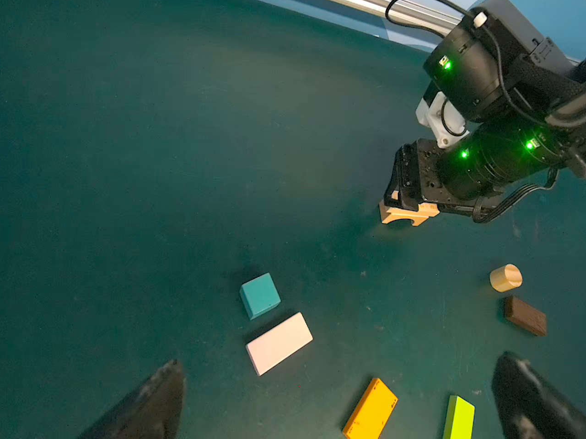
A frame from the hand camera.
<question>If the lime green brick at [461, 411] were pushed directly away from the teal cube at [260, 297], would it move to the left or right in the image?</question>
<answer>right</answer>
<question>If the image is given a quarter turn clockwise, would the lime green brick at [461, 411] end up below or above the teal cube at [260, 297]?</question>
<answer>below</answer>
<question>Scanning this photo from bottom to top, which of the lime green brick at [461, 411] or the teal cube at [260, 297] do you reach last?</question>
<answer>the teal cube</answer>
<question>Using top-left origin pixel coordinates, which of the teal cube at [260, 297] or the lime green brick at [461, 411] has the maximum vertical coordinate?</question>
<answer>the lime green brick</answer>
